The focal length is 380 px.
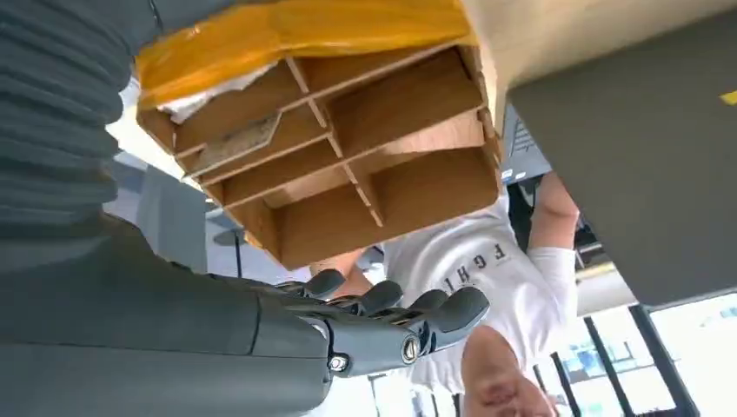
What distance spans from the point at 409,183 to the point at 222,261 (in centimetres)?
252.9

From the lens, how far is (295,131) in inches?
9.51

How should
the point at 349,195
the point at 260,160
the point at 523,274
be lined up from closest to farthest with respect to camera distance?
the point at 260,160, the point at 349,195, the point at 523,274

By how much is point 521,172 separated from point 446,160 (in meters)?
0.318

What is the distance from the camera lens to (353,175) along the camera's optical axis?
0.268 metres

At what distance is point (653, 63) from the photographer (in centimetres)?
34.6

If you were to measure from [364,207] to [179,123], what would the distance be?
151 millimetres

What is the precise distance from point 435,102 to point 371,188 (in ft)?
0.301

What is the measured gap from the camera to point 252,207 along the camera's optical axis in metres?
0.312

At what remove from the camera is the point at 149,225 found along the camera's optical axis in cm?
123.5

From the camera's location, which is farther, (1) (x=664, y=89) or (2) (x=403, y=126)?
(1) (x=664, y=89)

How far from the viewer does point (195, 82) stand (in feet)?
0.708

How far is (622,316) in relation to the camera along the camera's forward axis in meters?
4.112

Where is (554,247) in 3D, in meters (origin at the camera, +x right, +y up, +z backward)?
(0.425, -0.082, -0.856)

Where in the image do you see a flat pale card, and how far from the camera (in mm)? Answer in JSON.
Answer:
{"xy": [236, 144], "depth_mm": 207}

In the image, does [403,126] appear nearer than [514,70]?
Yes

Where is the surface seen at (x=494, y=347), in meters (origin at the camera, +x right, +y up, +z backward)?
(0.257, -0.279, -0.764)

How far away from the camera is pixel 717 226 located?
0.265 meters
